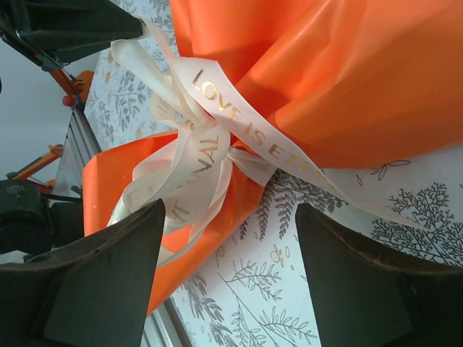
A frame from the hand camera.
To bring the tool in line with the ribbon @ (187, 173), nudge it left.
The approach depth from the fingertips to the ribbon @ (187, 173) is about 0.7 centimeters.
